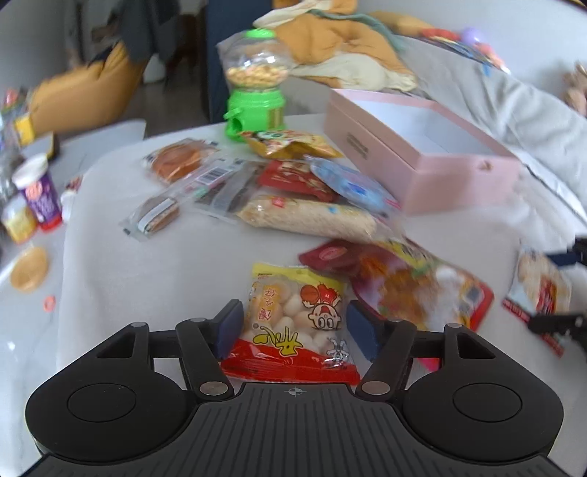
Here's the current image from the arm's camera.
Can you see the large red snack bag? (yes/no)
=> Yes
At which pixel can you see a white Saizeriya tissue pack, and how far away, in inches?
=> No white Saizeriya tissue pack visible
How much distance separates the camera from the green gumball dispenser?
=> 11.4 inches
